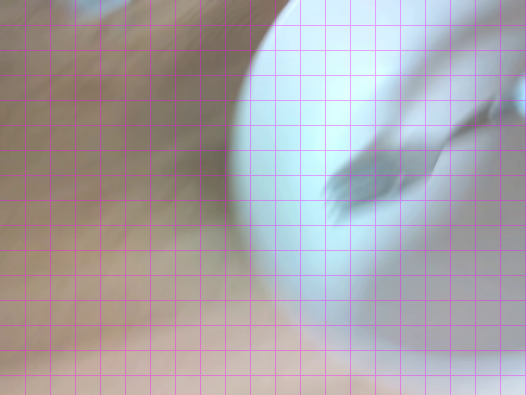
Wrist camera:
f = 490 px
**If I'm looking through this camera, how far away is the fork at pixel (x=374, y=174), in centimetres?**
29.7 centimeters

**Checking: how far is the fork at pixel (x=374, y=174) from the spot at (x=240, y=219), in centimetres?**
8.7 centimeters

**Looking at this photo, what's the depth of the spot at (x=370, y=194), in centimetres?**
29.5 centimeters

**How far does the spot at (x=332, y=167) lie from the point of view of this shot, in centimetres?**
29.8 centimeters

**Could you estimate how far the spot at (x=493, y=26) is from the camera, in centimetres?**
28.4 centimeters

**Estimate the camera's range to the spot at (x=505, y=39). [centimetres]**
28.4 centimeters

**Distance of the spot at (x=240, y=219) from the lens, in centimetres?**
31.3 centimeters

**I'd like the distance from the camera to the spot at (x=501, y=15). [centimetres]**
28.2 centimeters

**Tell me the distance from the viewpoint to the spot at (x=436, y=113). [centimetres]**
29.6 centimeters

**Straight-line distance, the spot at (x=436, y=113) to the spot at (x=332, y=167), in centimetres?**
6.9 centimeters

